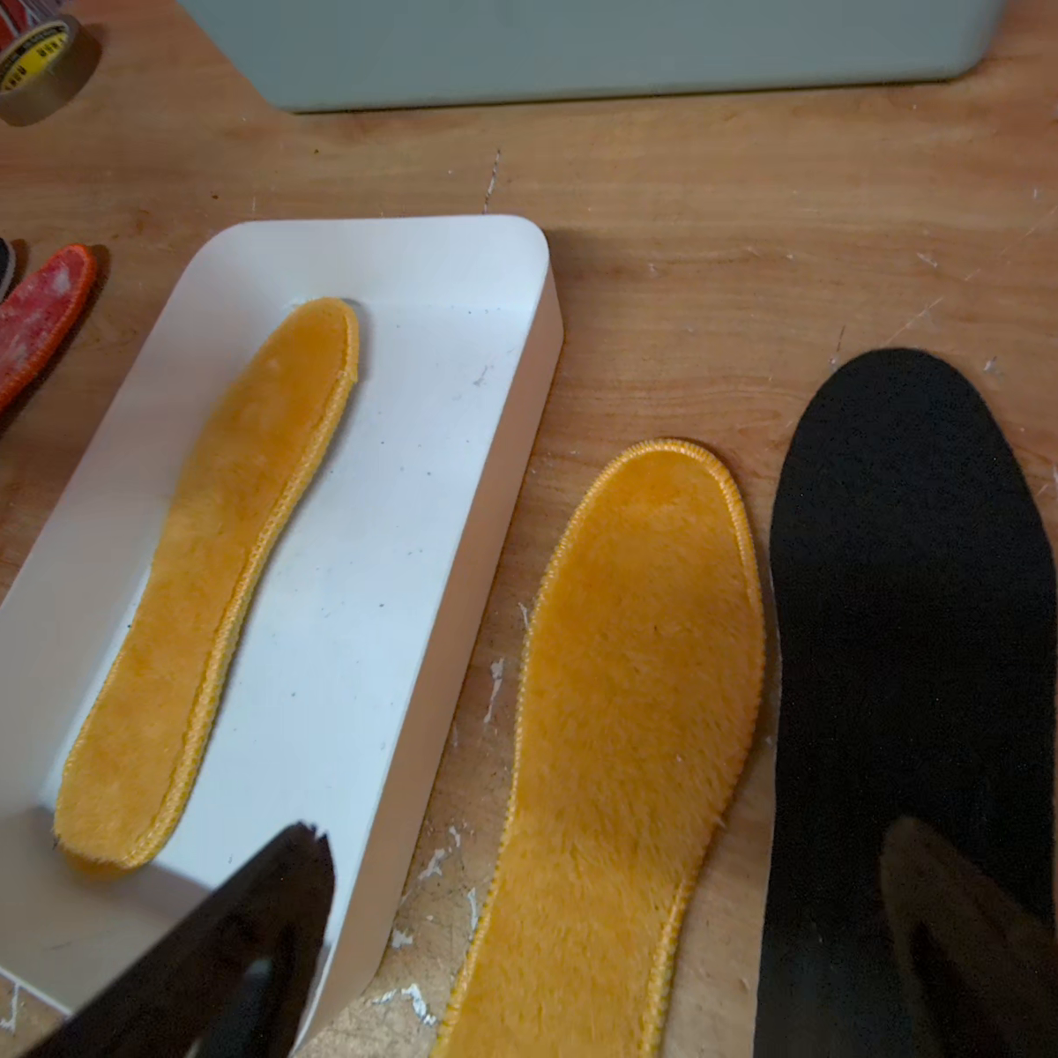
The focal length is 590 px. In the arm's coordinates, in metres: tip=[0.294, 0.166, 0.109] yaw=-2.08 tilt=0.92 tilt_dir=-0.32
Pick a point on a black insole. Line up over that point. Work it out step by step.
Black insole: at (910, 569)
Going straight down, the gripper lands at: (680, 836)
Gap right in the picture ≈ 0.077 m
Gap up in the picture ≈ 0.072 m
Picture right, in the arm's axes = (cos(yaw), sin(yaw)) = (cos(-2.08), sin(-2.08)) = (-0.487, -0.873)
Picture up, in the arm's axes = (-sin(yaw), cos(yaw)) = (0.873, -0.487)
Move = gap right × picture right + gap up × picture up = 0.077 × (-0.487, -0.873) + 0.072 × (0.873, -0.487) = (0.025, -0.102) m
New position = tip + move = (0.294, 0.166) + (0.025, -0.102) = (0.319, 0.064) m
Length of the move = √(0.025² + (-0.102)²) = 0.105 m
Lined up before moving (within 0.02 m)? 0.105 ≥ 0.02, so no
